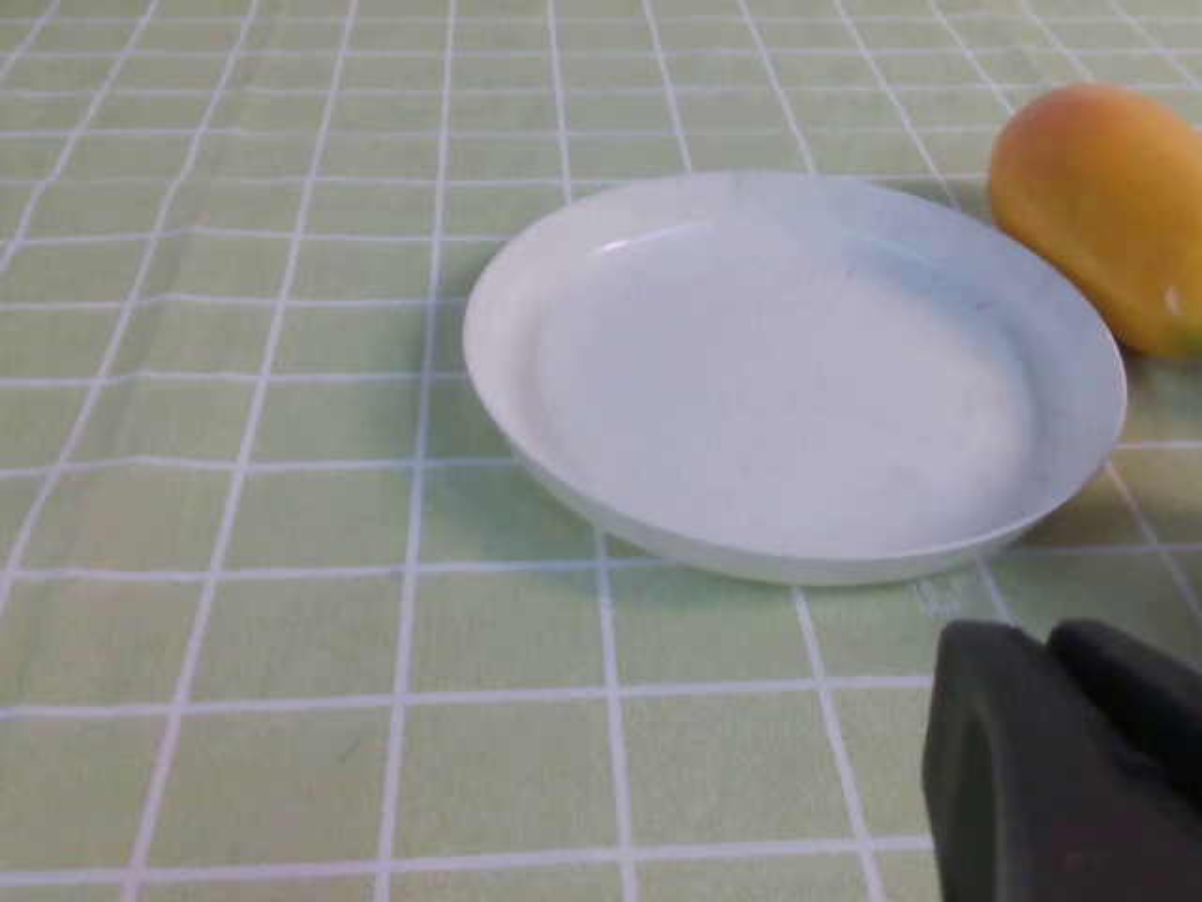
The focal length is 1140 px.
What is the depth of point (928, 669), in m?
0.267
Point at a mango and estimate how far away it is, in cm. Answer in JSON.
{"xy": [1109, 209], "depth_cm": 34.6}
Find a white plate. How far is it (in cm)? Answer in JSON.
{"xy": [620, 480], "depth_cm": 30.8}
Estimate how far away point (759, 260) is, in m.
0.391
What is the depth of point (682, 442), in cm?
32.0
